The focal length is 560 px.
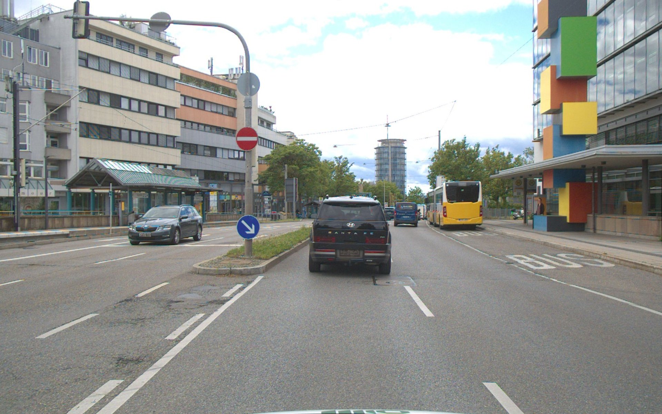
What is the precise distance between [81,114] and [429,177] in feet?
142

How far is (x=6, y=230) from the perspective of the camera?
28.5 m

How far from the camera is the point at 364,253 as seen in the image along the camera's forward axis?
11.5 metres

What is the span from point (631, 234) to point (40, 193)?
55427 millimetres

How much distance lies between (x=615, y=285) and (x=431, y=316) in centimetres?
559

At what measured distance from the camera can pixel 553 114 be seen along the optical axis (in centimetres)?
3090

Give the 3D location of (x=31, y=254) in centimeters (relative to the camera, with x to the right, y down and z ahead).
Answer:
(-979, 157, 1786)

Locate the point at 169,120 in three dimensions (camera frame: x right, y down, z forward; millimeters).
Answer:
(-22898, -10775, 76260)

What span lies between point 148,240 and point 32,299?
11.4 metres

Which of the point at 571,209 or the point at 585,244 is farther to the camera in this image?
the point at 571,209

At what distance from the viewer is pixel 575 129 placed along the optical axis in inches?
1152

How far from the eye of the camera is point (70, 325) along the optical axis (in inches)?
279

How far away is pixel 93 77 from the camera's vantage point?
2548 inches

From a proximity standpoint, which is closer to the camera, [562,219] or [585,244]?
[585,244]

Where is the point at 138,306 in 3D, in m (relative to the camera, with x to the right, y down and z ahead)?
(-3.03, 1.49, 8.52)

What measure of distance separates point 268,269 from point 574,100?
75.5 feet

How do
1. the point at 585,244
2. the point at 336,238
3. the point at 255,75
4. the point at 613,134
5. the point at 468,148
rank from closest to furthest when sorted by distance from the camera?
the point at 336,238, the point at 255,75, the point at 585,244, the point at 613,134, the point at 468,148

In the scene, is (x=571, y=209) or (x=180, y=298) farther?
(x=571, y=209)

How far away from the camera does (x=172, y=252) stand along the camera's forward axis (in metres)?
17.7

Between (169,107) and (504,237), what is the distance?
198 ft

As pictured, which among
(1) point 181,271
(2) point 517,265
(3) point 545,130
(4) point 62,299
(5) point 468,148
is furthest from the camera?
(5) point 468,148

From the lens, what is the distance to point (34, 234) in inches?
1064

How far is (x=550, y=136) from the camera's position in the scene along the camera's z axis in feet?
100
